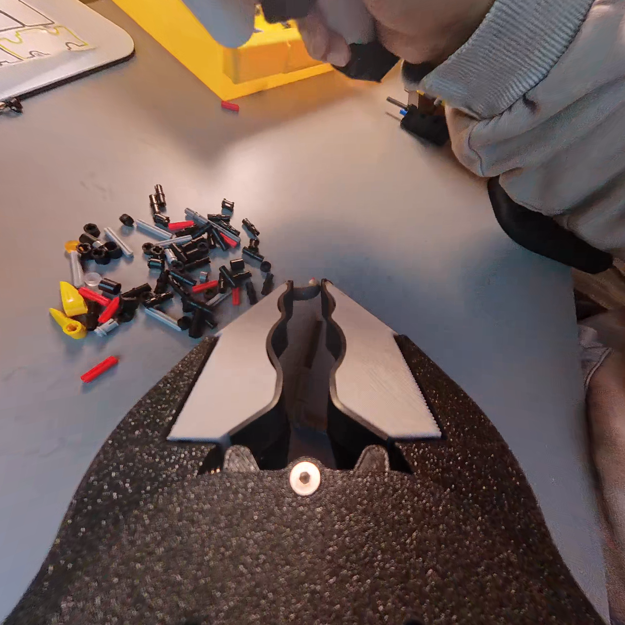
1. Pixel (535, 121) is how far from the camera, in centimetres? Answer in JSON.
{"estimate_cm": 17.2}
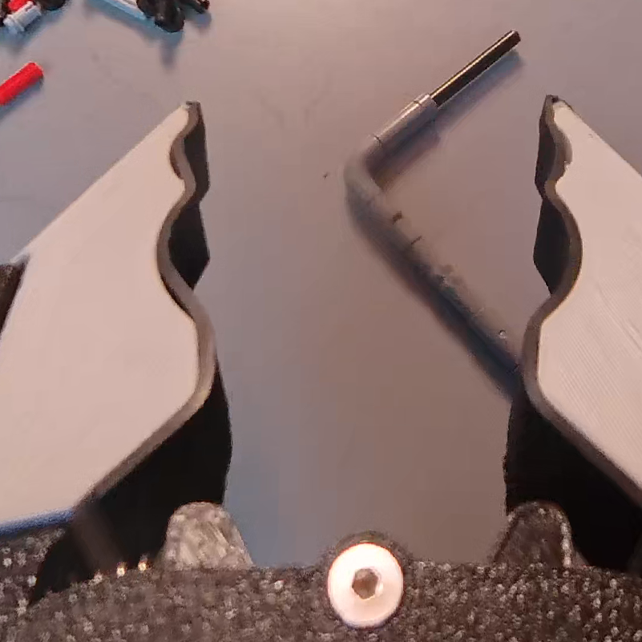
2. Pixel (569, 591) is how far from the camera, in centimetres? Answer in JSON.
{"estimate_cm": 5.6}
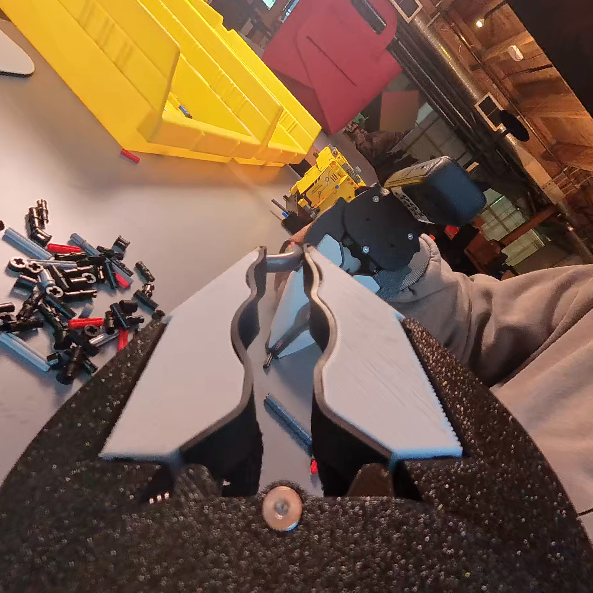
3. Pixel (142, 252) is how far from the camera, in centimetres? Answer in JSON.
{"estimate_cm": 24.3}
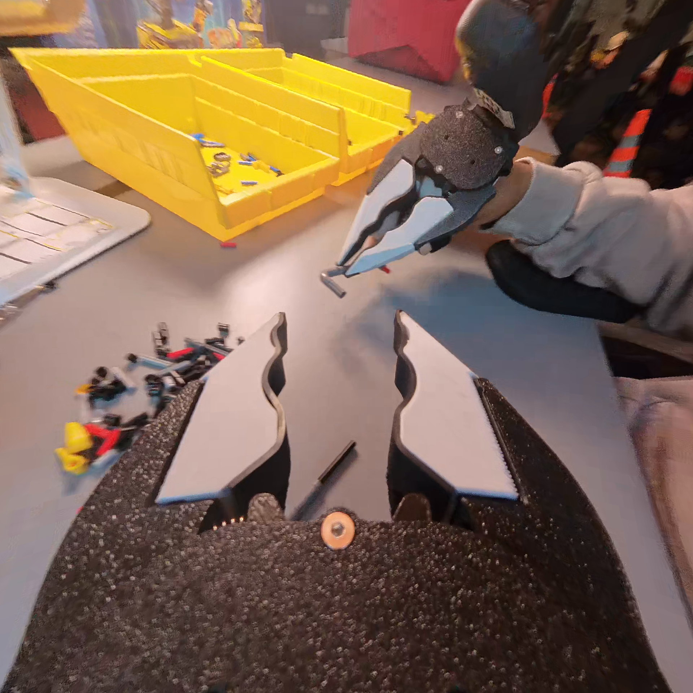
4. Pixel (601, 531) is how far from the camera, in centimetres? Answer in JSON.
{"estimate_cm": 5.6}
